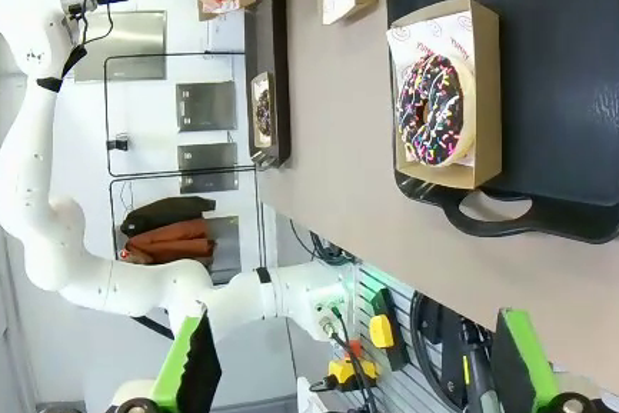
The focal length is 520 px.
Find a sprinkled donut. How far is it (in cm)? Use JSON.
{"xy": [435, 110], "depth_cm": 41.3}
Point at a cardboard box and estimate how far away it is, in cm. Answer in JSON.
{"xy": [463, 176], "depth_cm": 40.2}
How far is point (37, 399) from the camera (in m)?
3.95
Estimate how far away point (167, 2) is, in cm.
399.4
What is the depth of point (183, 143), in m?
4.20
